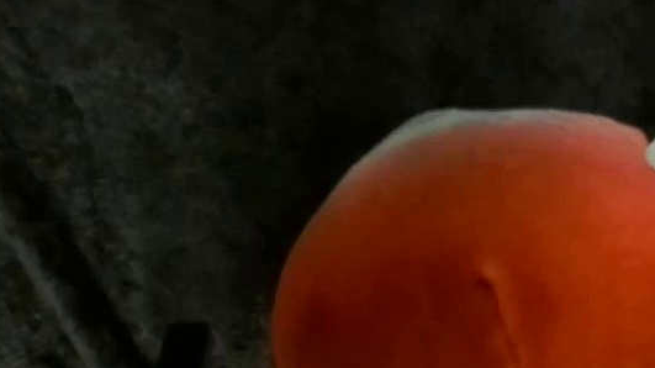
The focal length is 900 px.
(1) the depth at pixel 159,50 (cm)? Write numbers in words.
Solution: Twenty centimetres.
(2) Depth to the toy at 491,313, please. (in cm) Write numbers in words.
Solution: Fourteen centimetres.
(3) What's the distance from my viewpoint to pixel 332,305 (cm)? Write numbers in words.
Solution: Fifteen centimetres.
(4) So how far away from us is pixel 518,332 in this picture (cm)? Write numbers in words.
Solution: Fourteen centimetres.
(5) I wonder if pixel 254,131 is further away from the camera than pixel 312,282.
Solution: Yes.
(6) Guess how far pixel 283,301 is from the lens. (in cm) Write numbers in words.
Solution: Seventeen centimetres.
